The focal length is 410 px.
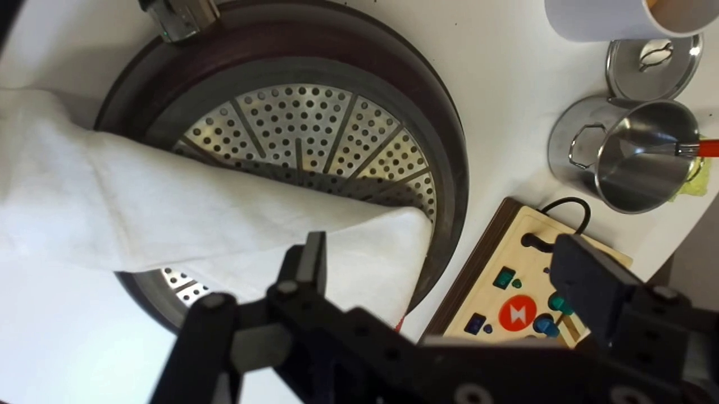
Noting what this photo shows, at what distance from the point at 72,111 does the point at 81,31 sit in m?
0.057

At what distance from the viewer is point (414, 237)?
0.285m

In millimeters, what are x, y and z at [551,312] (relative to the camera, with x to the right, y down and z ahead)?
(183, 105, 395)

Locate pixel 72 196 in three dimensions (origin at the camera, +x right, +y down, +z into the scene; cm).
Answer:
(-17.8, -0.4, 25.4)

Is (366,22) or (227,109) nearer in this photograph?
(227,109)

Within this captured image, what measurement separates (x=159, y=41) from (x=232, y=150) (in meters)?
0.096

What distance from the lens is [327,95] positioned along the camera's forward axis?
26.1 cm

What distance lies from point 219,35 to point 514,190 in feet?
0.945

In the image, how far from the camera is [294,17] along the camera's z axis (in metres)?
0.268

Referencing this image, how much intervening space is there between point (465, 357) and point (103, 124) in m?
0.290

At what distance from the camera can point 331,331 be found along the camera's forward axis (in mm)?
92

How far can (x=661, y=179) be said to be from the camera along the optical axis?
35.9 centimetres

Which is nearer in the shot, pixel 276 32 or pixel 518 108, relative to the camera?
pixel 276 32

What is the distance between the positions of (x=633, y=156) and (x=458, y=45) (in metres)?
0.189

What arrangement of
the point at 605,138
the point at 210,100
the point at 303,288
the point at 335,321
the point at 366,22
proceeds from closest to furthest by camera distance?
the point at 335,321, the point at 303,288, the point at 210,100, the point at 366,22, the point at 605,138

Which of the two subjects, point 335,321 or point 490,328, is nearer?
point 335,321

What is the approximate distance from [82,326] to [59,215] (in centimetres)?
15.0

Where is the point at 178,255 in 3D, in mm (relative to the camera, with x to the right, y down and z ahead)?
(-117, 34, 265)

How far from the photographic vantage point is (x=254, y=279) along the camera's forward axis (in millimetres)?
281

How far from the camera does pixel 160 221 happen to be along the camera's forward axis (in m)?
0.254

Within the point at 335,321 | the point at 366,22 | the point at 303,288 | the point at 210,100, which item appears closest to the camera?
the point at 335,321

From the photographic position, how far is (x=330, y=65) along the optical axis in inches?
10.20

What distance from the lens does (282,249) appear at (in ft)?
0.879
